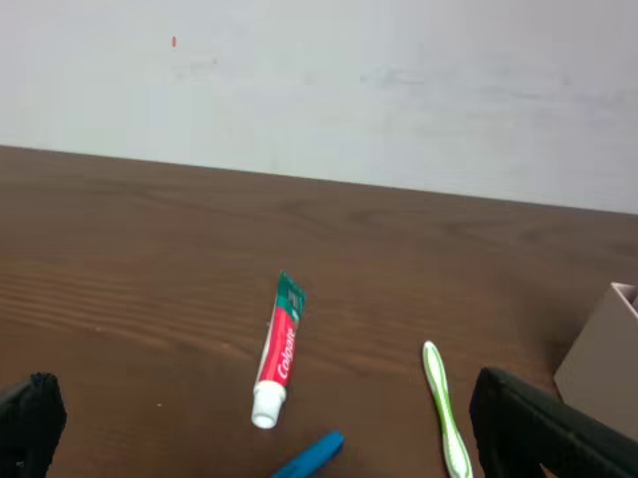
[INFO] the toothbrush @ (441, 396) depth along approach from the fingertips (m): 0.147
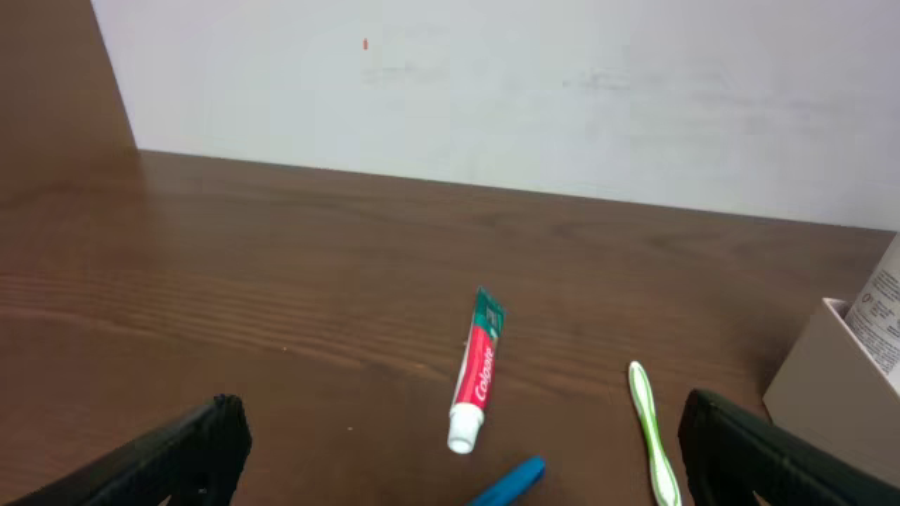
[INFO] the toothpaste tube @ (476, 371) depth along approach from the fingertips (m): 0.171
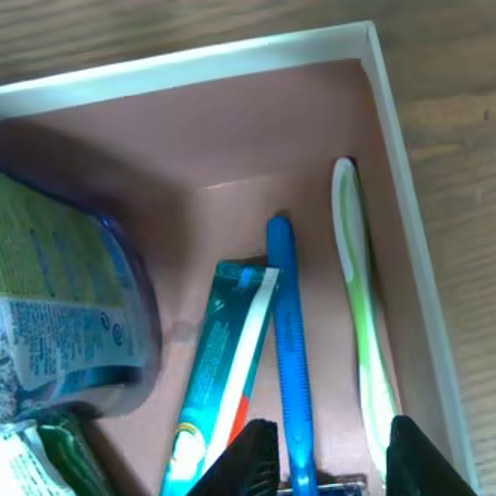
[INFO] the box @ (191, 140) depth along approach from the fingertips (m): 0.083
